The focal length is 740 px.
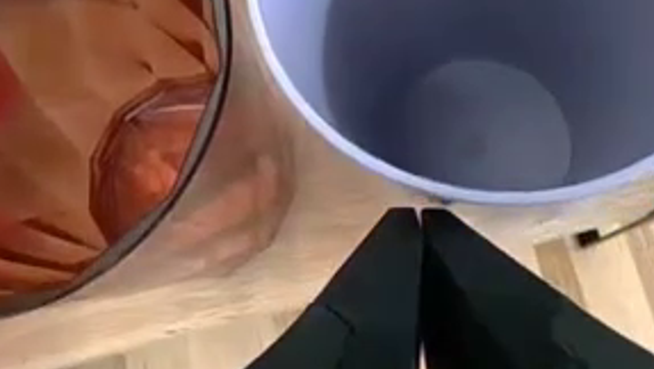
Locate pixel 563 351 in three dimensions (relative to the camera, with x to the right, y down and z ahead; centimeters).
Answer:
(2.1, 1.5, 6.6)

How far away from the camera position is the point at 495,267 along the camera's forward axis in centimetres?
8.5

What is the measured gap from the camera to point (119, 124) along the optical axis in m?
0.24

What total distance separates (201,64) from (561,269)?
0.710 ft

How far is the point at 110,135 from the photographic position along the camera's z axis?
241mm

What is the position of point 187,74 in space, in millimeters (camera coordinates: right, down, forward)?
(-44, -36, 236)

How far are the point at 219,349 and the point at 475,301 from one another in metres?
0.29

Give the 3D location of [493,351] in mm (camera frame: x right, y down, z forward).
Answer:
(16, 15, 70)

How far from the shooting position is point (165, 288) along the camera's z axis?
0.24 metres

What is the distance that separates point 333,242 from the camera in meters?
0.23

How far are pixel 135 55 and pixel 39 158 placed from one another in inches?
1.59

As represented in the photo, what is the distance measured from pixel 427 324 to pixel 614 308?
292 mm

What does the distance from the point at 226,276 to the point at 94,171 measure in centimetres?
5.4

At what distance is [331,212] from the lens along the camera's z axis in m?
0.23

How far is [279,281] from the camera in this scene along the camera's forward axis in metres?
0.23

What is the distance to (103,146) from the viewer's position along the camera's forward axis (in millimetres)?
240

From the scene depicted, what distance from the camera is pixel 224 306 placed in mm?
234
